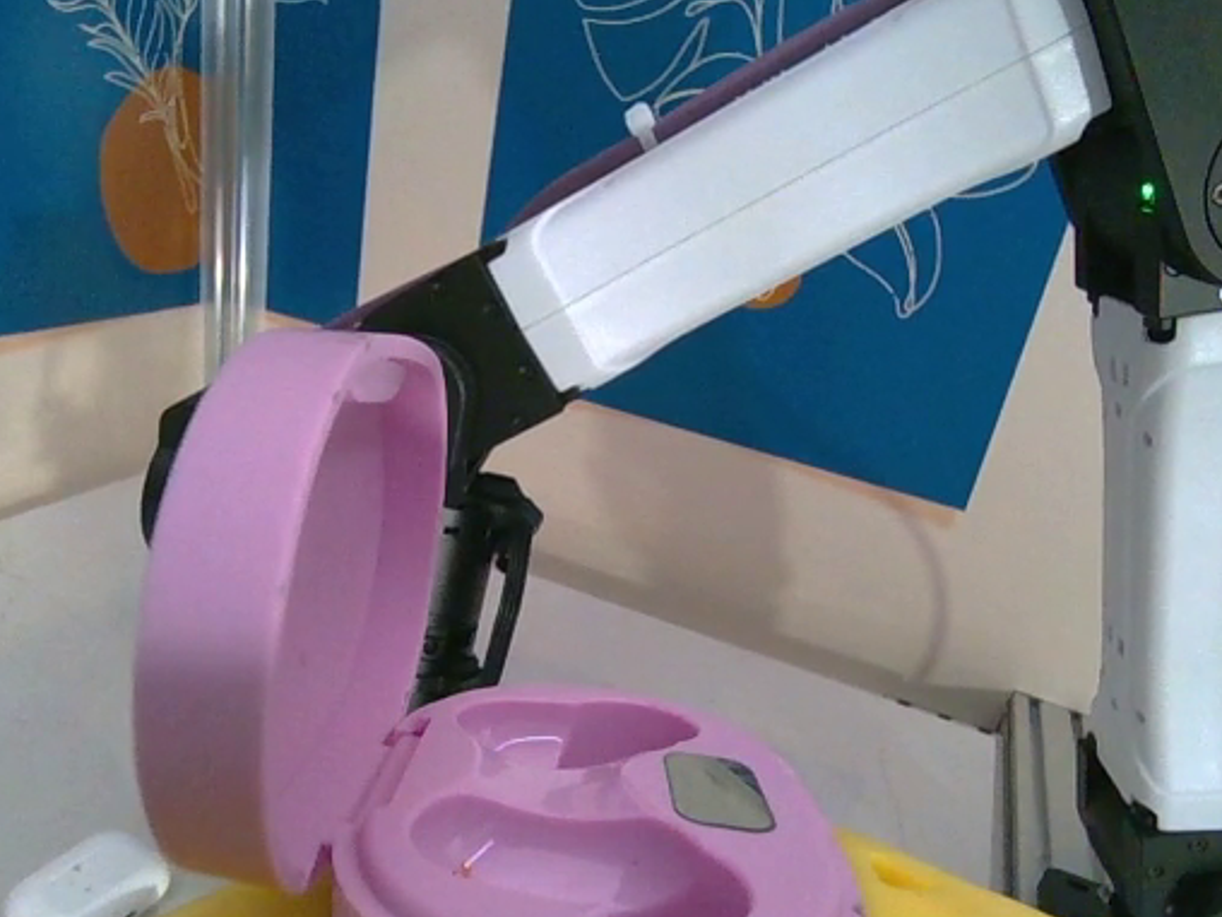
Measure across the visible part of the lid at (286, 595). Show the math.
True size ≈ 4.1 cm
Opposite edges: (239, 880), (330, 334)
Size in the image = √((330 - 239)² + (880 - 334)²) = 554 px
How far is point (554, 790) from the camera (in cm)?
8.3
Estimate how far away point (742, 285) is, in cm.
29.0
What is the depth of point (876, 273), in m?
0.66
